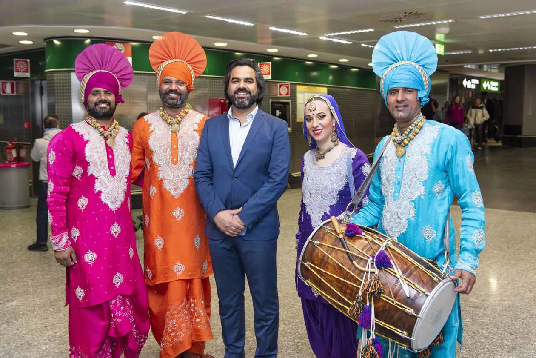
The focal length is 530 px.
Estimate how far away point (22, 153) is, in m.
11.570
